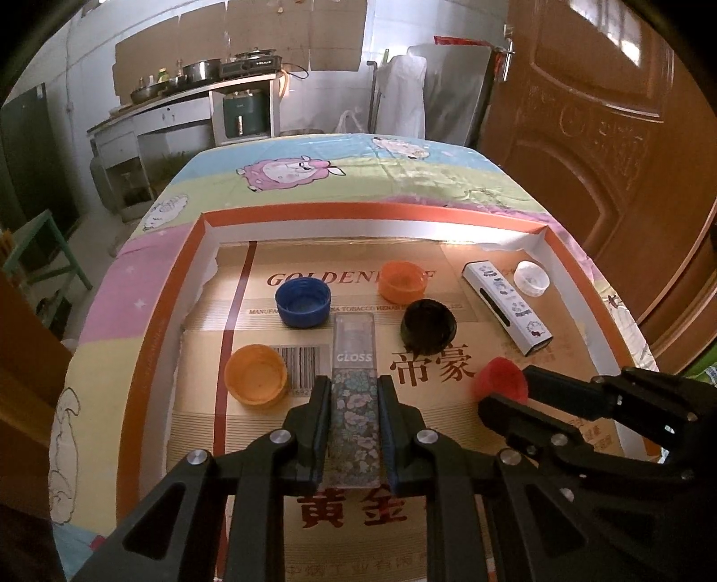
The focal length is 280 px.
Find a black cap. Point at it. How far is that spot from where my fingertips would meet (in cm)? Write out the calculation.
Where the fingertips would meet: at (354, 384), depth ≈ 13.1 cm
Black cap: at (429, 322), depth ≈ 14.4 cm
Ahead = object depth - fingertip depth = 14.4 - 13.1 = 1.3 cm
Right of the fingertips ≈ 4.0 cm
Down from the fingertips ≈ -3.0 cm
Distance = sqrt(ahead^2 + right^2 + down^2) = sqrt(1.3^2 + 4.0^2 + (-3.0)^2) = 5.2 cm
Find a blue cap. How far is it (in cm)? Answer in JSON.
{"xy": [304, 297], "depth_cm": 15.1}
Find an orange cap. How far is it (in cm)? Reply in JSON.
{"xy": [255, 372], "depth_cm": 12.3}
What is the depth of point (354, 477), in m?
0.092
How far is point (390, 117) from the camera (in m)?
1.069
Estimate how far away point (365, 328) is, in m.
0.128
